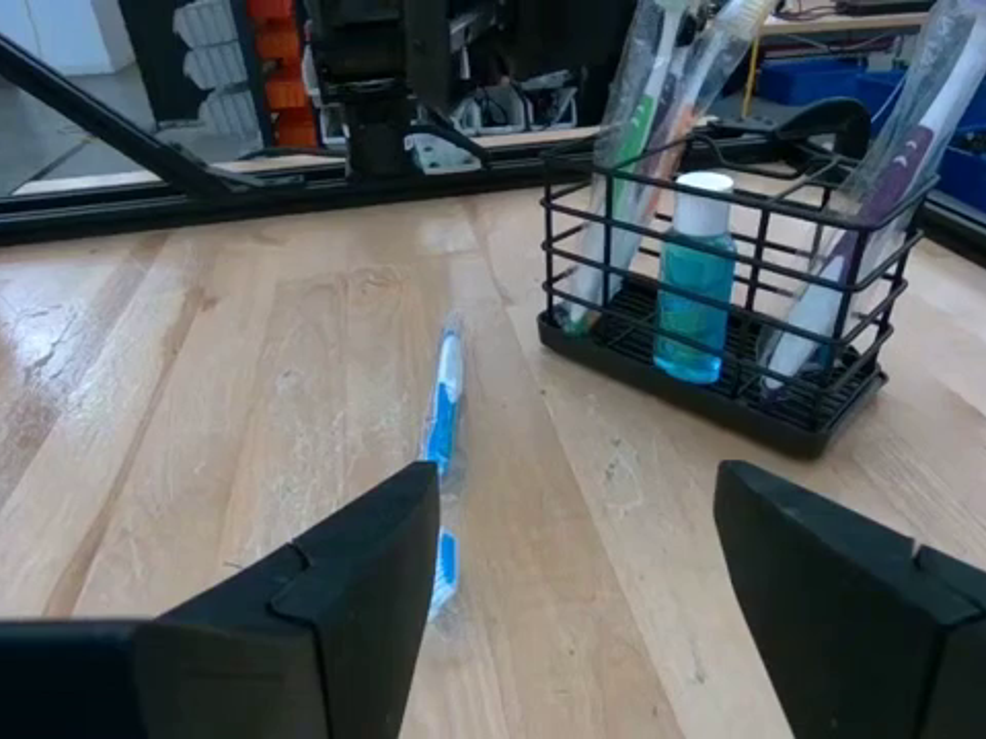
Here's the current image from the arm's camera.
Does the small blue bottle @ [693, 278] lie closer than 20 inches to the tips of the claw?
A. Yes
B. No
A. Yes
